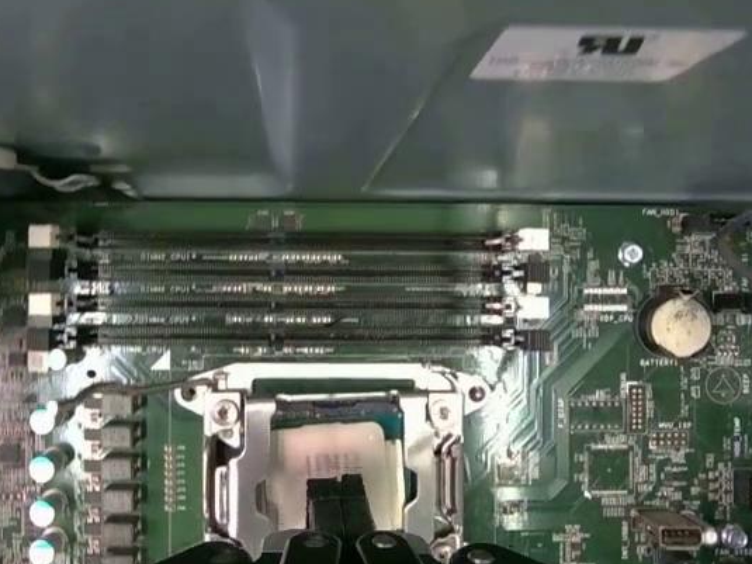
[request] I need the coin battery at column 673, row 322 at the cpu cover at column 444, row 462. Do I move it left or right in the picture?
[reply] left
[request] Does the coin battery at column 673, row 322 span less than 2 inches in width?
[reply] yes
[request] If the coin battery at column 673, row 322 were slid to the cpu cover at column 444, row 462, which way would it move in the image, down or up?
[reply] down
